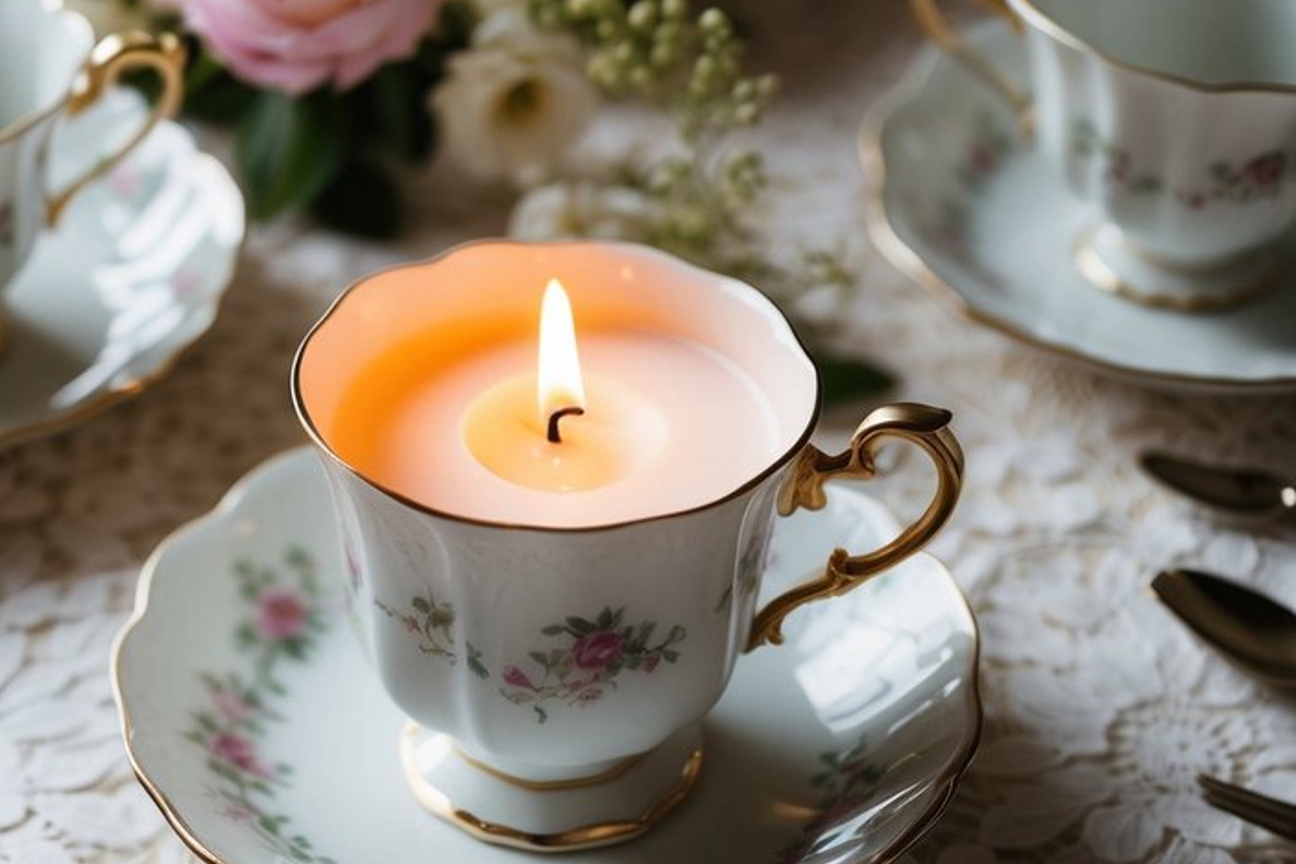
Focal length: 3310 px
spatial distance the point at (927, 621) to the teacup candle seen at (571, 516) (centimetres) = 8.0
estimated depth of the teacup candle seen at (571, 516) (centimetres) = 55.3
sensor-to-point at (927, 621) distance (centimetres) = 59.5
camera depth of the point at (506, 545) (centimetres) = 53.5
sensor-to-point at (748, 726) distance (centimetres) = 59.1
the point at (582, 479) camera distance (centimetres) = 56.3
